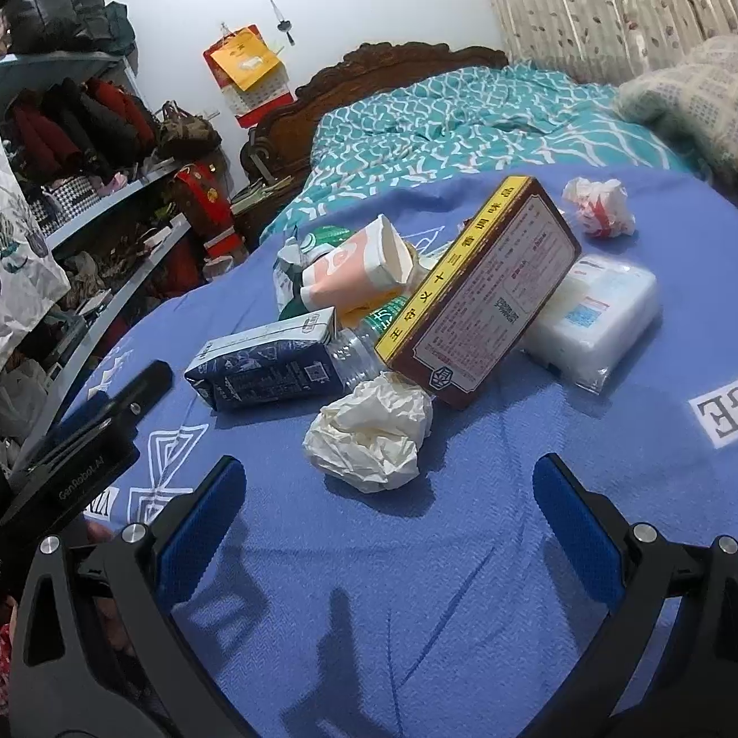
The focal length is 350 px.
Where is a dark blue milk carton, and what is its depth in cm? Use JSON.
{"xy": [270, 361], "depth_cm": 22.2}
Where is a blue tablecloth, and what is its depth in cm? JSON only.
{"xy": [503, 568], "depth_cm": 13.0}
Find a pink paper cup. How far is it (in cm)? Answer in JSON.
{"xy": [358, 270], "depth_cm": 25.1}
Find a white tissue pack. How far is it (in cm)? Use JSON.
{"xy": [594, 315], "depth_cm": 17.1}
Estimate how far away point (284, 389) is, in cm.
23.5
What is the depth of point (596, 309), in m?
0.173
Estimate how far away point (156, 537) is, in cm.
6.3
